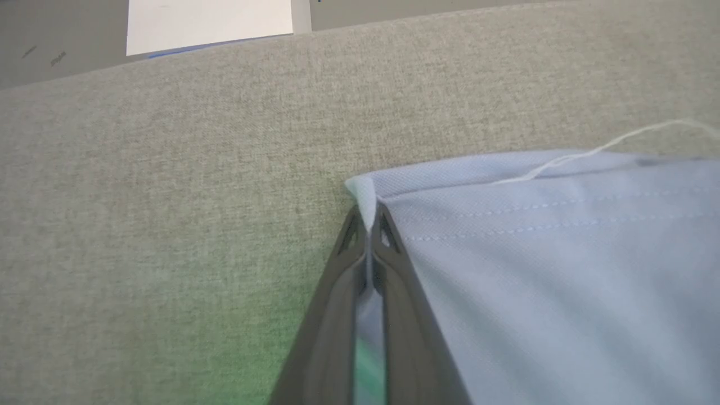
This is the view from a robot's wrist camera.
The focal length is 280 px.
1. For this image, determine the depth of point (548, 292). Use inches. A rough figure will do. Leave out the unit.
4
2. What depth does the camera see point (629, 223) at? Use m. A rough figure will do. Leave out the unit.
0.10
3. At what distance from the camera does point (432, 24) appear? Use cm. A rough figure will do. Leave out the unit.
12
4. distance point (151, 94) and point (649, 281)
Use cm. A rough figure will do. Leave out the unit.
21
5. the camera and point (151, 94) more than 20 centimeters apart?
No
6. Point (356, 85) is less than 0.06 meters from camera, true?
No
